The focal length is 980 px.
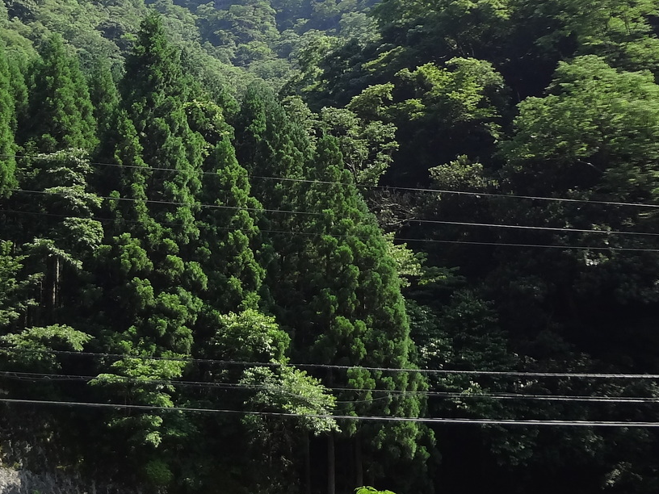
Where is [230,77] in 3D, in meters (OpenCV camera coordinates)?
(-6.90, -11.84, 67.47)

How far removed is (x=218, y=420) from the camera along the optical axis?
2755 cm

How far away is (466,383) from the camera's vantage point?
31.5 m

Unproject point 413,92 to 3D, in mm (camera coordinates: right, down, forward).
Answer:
(3548, -6721, 42735)

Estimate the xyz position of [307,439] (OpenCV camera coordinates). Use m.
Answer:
(-0.73, 5.47, 29.08)

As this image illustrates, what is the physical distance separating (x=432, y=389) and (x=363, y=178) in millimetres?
9044

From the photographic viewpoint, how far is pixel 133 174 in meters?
29.0

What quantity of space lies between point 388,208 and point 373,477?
10924mm

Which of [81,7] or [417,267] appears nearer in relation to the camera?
[417,267]

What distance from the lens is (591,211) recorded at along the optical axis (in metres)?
34.7

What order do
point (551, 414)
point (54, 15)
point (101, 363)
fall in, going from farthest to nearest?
1. point (54, 15)
2. point (551, 414)
3. point (101, 363)

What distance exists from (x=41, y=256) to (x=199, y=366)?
5754 millimetres

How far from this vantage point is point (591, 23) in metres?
41.8

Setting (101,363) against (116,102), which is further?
(116,102)

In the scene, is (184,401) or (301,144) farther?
(301,144)

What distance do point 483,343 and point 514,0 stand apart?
19.5 meters

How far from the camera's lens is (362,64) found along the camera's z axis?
4837cm

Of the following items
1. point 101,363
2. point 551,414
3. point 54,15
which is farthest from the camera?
point 54,15

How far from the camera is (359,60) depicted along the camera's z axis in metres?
49.0

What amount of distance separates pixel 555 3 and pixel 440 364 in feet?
66.1

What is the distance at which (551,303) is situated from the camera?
3545 centimetres

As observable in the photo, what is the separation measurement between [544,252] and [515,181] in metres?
3.77

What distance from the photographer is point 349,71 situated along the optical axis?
48214 millimetres
